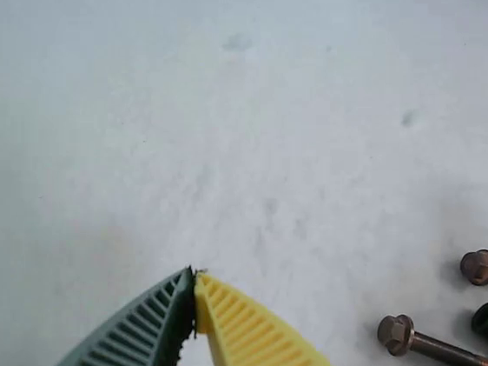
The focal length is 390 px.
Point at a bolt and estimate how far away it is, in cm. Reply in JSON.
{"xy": [476, 263], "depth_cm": 21.7}
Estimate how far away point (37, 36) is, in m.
0.290
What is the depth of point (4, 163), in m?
0.230
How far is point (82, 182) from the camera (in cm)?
22.8
